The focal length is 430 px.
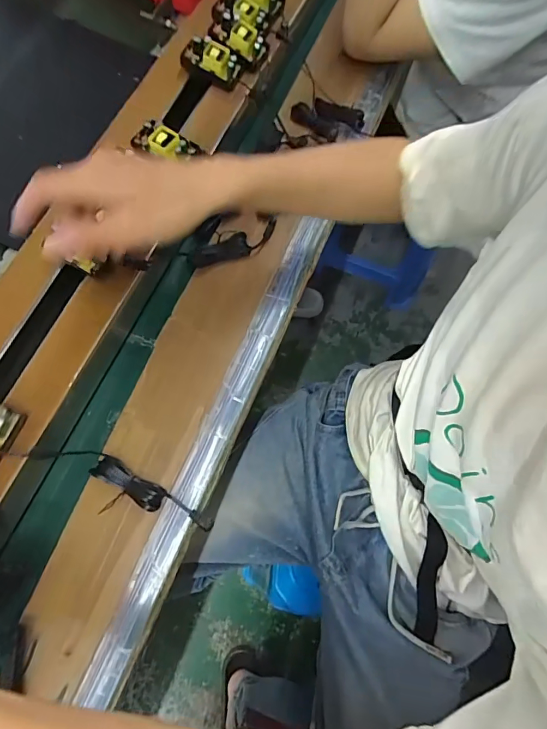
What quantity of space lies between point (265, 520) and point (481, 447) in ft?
1.21

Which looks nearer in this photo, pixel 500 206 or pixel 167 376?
pixel 500 206

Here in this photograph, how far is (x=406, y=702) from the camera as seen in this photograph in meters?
0.52

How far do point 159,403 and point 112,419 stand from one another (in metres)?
0.05

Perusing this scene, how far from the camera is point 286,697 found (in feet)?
2.90

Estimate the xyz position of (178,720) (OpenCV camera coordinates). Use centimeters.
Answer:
(-21.7, 81.4, 99.0)

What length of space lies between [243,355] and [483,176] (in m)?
0.28

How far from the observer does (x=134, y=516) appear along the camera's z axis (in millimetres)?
448

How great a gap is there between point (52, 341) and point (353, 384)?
1.178 ft

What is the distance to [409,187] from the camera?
1.310 ft

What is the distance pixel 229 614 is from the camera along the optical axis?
1057 millimetres

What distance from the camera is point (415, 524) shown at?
0.48 metres

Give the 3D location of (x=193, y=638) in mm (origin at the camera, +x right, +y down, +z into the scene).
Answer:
(-194, 663, 1044)

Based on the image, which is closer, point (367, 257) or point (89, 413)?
point (89, 413)

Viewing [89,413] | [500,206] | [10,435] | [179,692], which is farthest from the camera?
[179,692]

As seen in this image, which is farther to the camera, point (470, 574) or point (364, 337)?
point (364, 337)

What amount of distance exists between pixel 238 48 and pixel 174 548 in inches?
22.84

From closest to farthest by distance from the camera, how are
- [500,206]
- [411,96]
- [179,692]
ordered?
[500,206], [411,96], [179,692]

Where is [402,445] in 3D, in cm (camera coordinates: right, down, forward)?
(13.6, 8.6, 45.3)

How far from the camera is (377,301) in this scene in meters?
1.25

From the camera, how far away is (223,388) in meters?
0.47

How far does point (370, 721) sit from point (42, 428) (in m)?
0.51

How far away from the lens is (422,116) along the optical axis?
72.7 cm
